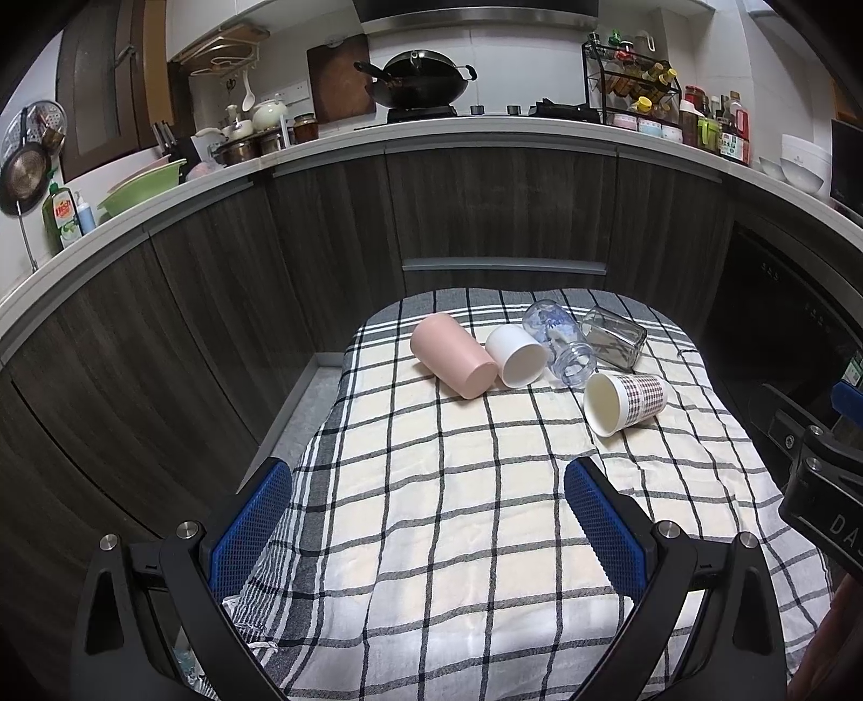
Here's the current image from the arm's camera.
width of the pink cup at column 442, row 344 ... 0.066 m.
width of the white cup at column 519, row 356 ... 0.057 m.
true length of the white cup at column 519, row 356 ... 0.085 m.
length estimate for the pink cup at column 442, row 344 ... 0.122 m.
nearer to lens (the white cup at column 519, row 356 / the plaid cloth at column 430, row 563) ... The plaid cloth.
